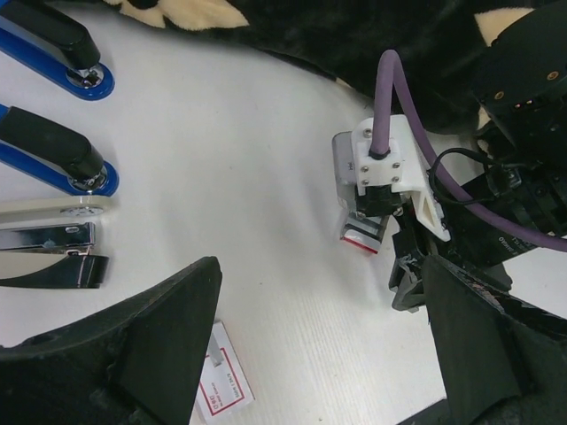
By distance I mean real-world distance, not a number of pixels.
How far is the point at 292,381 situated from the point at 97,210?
0.696 ft

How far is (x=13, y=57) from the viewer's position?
1.132ft

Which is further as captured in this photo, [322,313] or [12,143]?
[322,313]

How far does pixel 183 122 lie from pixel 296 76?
12.8 cm

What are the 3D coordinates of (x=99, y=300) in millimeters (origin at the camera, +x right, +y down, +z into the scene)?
(-141, 68, 312)

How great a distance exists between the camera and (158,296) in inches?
4.06

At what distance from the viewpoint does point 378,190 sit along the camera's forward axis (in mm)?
184

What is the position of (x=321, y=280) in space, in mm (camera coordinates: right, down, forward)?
(36, 63, 352)

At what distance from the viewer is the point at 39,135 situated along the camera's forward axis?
0.910 ft

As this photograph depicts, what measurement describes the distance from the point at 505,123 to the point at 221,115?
271mm

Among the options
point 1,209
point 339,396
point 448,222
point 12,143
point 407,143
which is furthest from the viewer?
point 339,396

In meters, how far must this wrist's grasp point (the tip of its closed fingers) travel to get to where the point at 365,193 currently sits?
0.054

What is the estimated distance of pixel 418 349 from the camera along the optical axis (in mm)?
354

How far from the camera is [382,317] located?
355 mm

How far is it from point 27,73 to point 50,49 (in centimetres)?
5.4

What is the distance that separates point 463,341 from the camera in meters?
0.100

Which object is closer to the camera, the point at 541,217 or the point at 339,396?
the point at 541,217

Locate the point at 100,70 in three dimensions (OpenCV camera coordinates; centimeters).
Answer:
(-15.6, -12.3, 34.8)

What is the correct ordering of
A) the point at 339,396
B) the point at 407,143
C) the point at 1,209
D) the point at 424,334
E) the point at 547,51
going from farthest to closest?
1. the point at 424,334
2. the point at 339,396
3. the point at 1,209
4. the point at 407,143
5. the point at 547,51

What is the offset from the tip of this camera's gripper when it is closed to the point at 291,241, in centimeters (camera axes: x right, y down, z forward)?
(-0.7, 0.8, 20.8)

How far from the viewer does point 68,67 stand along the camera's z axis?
327 mm

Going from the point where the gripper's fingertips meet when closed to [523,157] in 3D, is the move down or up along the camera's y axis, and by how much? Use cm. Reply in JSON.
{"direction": "up", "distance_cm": 4.8}

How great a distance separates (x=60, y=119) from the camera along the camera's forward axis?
1.122 feet

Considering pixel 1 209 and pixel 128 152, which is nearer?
pixel 1 209

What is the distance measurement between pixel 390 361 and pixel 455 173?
0.721 ft

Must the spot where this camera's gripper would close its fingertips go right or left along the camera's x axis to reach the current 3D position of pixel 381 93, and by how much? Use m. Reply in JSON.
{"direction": "right", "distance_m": 0.029}

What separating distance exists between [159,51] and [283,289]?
0.253 meters
